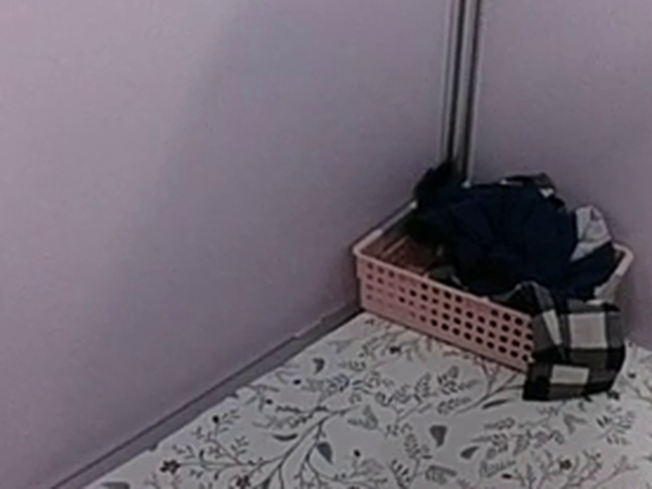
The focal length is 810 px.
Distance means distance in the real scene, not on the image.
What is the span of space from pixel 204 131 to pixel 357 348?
0.333 m

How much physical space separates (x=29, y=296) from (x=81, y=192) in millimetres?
100

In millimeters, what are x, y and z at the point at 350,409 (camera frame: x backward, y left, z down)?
(-847, -25, 176)

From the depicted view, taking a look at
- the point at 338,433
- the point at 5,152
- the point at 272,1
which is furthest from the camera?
the point at 338,433

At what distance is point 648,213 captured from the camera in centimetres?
92.8

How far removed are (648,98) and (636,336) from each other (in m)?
0.316

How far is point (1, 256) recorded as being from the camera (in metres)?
0.623

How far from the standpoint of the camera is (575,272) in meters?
0.925

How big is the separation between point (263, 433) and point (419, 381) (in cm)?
18.6

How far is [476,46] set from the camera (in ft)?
3.297

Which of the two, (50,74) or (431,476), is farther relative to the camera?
(431,476)

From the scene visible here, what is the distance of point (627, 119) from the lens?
0.898 metres

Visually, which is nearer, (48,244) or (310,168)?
(48,244)

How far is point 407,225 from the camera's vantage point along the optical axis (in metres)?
1.034

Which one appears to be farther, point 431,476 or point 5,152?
point 431,476

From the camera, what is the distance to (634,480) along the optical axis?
0.744m

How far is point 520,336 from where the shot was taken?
2.830ft

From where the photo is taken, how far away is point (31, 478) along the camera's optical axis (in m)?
0.726

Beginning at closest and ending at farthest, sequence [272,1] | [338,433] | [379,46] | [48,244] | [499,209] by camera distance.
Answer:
1. [48,244]
2. [272,1]
3. [338,433]
4. [379,46]
5. [499,209]

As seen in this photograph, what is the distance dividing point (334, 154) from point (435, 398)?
0.958ft

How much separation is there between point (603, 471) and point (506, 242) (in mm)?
320

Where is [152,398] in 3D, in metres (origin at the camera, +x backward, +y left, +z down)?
(-0.821, 0.182, 0.161)

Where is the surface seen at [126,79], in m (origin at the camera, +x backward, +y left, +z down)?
(-0.653, 0.169, -0.136)
